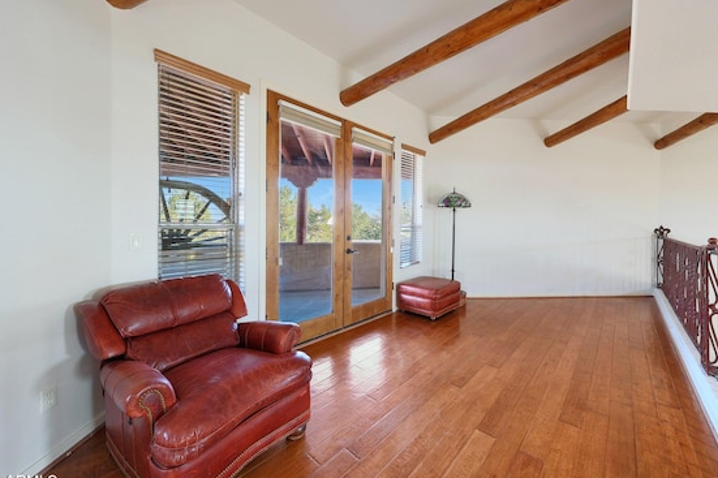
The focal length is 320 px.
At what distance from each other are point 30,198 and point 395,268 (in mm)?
3619

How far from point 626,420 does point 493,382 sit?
84 centimetres

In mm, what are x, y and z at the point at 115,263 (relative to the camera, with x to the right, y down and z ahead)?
(-1488, 146, 2112)

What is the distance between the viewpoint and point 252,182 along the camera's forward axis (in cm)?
279

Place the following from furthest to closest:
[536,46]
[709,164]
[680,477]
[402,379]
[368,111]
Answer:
[709,164] → [368,111] → [536,46] → [402,379] → [680,477]

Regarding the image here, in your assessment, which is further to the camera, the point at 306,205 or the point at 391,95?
the point at 391,95

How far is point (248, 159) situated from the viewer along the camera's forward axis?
2.75 m

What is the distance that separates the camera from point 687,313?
3.08 metres

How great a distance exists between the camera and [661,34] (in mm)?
2023

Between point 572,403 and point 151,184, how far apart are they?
3238 mm

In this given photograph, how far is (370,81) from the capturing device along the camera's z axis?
10.9 ft

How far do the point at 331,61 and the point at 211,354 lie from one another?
9.85 ft

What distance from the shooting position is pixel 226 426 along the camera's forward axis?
1.46 meters

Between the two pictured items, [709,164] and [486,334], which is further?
[709,164]

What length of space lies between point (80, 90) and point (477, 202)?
5.00m

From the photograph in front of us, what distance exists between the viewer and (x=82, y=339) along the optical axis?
196 centimetres

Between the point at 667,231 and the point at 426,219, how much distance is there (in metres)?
4.04

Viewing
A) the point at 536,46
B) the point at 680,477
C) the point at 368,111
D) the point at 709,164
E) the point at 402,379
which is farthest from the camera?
the point at 709,164

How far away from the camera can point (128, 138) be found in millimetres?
2106

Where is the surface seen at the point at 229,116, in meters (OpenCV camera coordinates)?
(-1.01, -0.98, 2.63)

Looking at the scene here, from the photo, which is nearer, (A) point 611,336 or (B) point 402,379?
(B) point 402,379

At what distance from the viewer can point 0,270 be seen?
156 cm

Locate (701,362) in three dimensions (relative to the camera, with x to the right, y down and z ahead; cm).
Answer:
(269, 96, 238)
